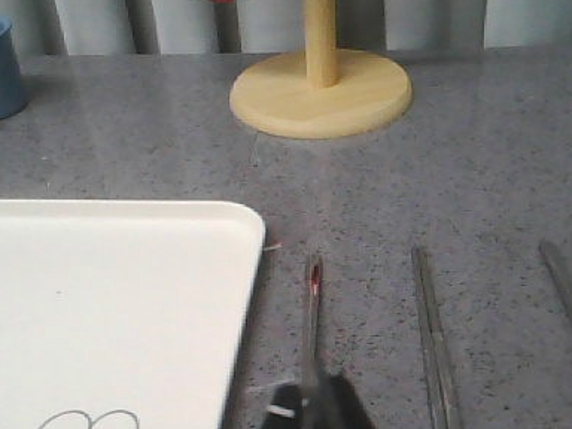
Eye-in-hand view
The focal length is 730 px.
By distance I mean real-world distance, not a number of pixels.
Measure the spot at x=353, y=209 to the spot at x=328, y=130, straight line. Around 10.0cm, point to point.
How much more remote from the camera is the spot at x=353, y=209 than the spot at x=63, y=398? 11.8cm farther.
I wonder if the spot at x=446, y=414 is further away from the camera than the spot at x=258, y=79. No
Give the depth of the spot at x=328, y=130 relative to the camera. It's roughly 54.5cm from the lens.
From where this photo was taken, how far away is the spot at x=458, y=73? It's 62.4cm away.
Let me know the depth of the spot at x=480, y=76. 61.6cm, roughly.
